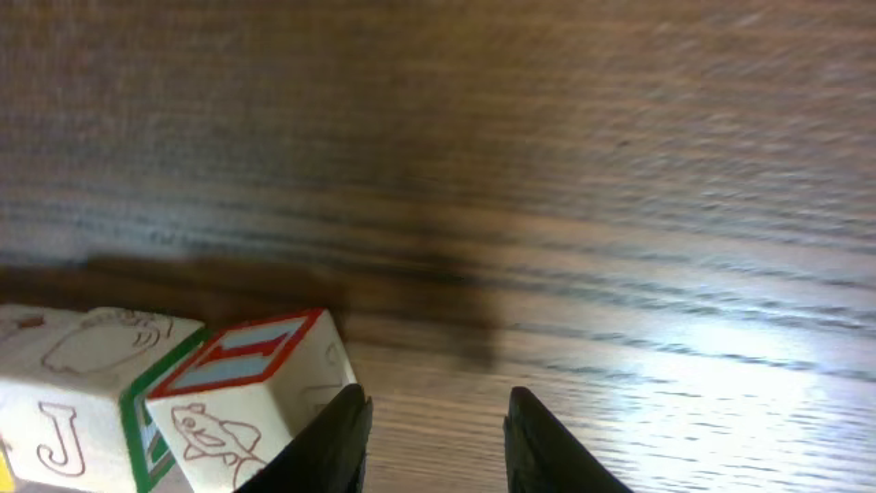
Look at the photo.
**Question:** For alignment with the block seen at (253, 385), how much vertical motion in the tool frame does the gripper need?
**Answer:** Up by 1.2cm

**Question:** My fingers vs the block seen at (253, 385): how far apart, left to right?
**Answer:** Left by 3.4cm

